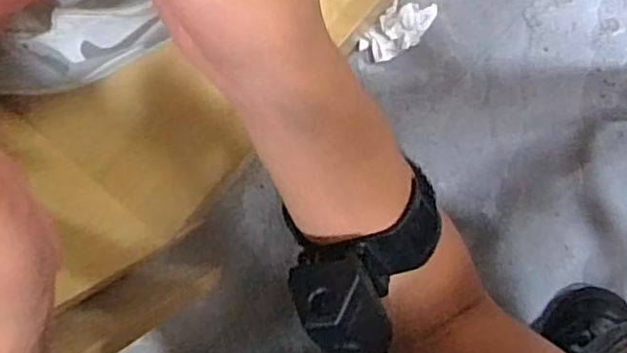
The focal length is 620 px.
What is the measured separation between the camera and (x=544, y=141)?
619mm

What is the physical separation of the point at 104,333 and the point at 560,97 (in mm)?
461

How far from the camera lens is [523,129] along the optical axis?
0.621 m

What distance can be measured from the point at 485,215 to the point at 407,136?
118 millimetres

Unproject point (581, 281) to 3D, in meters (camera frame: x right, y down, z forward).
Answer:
(0.287, 0.111, 0.630)

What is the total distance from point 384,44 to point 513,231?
0.790 ft

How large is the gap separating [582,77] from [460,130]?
140mm

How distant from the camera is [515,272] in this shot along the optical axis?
0.646m

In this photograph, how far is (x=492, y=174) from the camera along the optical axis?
2.092 ft

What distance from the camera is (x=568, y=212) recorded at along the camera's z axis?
24.61 inches

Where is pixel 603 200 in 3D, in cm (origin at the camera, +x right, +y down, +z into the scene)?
(31.0, 2.5, 61.8)

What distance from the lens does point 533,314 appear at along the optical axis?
2.115 ft

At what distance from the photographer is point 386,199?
0.915 feet

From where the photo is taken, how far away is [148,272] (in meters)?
0.648

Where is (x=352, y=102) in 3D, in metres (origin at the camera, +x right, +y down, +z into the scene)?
(0.016, -0.028, 0.230)

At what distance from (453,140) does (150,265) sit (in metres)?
0.331

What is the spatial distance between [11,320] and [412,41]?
504 mm

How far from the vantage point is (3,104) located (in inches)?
24.47
